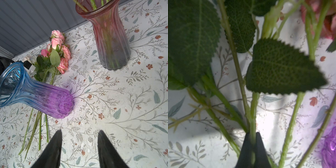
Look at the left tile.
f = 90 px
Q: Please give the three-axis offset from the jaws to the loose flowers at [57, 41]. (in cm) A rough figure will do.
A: Go 9 centimeters to the left, 5 centimeters up and 38 centimeters forward.
